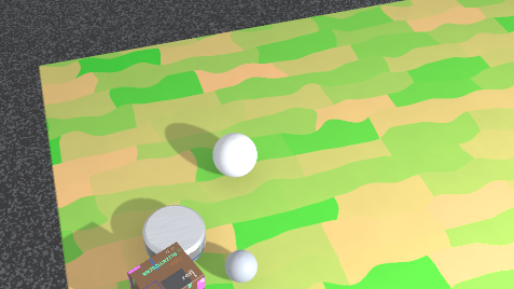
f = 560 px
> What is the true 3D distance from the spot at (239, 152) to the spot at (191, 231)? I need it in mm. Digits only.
139
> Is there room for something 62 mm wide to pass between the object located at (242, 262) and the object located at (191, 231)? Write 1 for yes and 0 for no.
0
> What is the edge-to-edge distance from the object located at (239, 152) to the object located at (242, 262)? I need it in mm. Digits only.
129
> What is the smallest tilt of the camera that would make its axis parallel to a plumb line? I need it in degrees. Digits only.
43
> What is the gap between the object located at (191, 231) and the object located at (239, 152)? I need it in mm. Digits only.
83
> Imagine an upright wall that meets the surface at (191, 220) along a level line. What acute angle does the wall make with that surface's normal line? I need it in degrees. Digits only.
0
